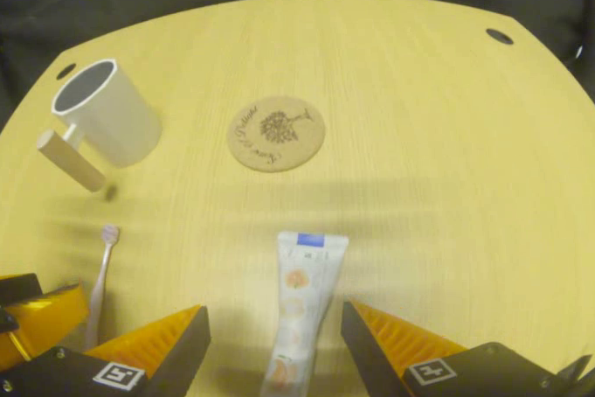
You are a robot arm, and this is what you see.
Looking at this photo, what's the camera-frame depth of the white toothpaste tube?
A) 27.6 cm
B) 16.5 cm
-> B
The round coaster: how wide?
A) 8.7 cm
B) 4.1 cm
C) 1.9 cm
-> A
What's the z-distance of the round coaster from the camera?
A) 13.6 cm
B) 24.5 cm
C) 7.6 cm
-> B
